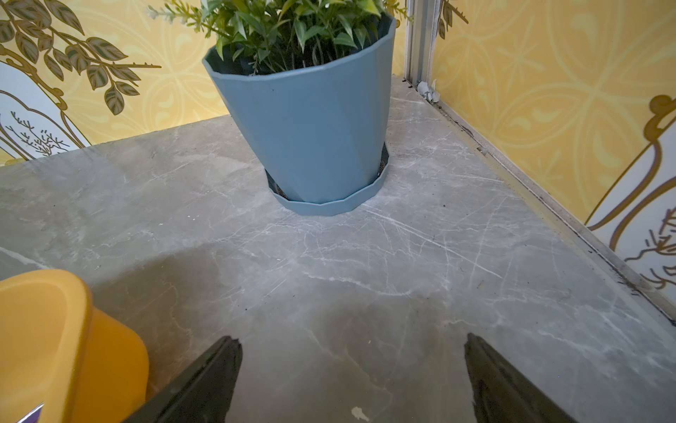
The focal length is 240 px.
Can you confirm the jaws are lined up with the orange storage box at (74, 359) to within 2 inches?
nope
